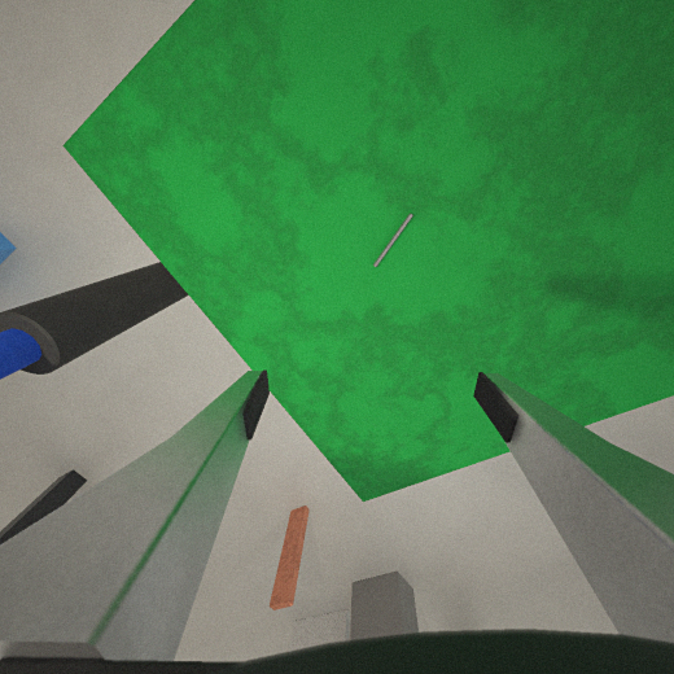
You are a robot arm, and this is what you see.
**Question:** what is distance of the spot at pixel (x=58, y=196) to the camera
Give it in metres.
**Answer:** 1.111 m

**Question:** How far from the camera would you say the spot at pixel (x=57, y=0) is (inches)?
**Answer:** 34.6 in

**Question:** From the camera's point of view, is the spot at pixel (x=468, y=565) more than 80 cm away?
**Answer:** yes

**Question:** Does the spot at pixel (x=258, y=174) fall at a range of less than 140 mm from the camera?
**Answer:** no

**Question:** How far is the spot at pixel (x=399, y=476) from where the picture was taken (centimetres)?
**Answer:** 45.5 cm

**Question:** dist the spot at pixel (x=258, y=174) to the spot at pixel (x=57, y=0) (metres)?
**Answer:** 1.243 m

